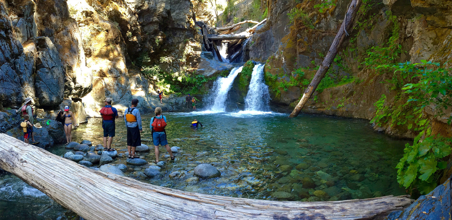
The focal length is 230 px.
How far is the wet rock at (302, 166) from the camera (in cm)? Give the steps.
Edge pixels: (295, 167), (309, 166)
Actual size ≈ 36.3 cm
Size in pixels = √((309 − 295)² + (167 − 166)²) = 14 px
Distance = focal length × actual size ÷ size in pixels = 230 × 36.3 ÷ 14 = 596.4 cm
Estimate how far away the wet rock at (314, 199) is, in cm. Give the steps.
Edge pixels: (306, 199), (320, 199)
Actual size ≈ 27.2 cm
Size in pixels = 320 − 306 = 14 px
Distance = focal length × actual size ÷ size in pixels = 230 × 27.2 ÷ 14 = 446.9 cm
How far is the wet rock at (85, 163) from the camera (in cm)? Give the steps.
Edge pixels: (79, 161), (91, 165)
Actual size ≈ 33.9 cm
Size in pixels = √((91 − 79)² + (165 − 161)²) = 13 px
Distance = focal length × actual size ÷ size in pixels = 230 × 33.9 ÷ 13 = 599.8 cm
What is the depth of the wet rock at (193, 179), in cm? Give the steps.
Edge pixels: (185, 180), (199, 179)
Actual size ≈ 30.9 cm
Size in pixels = √((199 − 185)² + (180 − 179)²) = 14 px
Distance = focal length × actual size ÷ size in pixels = 230 × 30.9 ÷ 14 = 507.6 cm
